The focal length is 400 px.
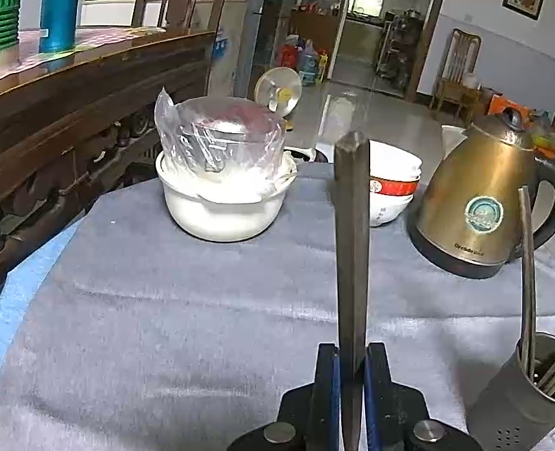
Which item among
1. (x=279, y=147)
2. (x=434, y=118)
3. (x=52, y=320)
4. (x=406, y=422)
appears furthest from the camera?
(x=434, y=118)

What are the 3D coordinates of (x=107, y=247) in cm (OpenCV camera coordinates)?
(-21.4, 2.4, 46.5)

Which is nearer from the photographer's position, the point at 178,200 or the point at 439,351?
the point at 439,351

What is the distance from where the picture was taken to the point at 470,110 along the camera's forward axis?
4017 millimetres

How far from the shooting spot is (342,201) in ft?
0.266

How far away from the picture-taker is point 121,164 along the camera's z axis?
2.154ft

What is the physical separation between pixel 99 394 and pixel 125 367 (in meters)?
0.037

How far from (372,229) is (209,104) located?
30.0cm

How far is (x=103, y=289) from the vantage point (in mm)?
405

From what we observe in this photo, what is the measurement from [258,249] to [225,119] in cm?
16.9

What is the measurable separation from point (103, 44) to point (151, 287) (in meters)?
0.428

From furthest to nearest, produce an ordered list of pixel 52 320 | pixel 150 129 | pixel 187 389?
pixel 150 129, pixel 52 320, pixel 187 389

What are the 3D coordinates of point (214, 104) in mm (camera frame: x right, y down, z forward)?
(-81, -149, 476)

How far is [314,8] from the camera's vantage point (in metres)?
4.108

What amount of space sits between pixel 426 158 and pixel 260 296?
2.644m

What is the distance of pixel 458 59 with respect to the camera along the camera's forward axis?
3929 mm

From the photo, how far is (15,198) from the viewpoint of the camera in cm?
39.8

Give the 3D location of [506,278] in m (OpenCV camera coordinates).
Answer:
(0.343, 0.078, 0.522)

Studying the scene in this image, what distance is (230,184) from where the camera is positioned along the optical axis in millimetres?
446

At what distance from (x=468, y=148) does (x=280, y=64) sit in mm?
3769

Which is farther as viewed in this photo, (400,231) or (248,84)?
(248,84)

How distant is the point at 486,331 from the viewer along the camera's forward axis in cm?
41.7

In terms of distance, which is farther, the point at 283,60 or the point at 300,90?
the point at 283,60
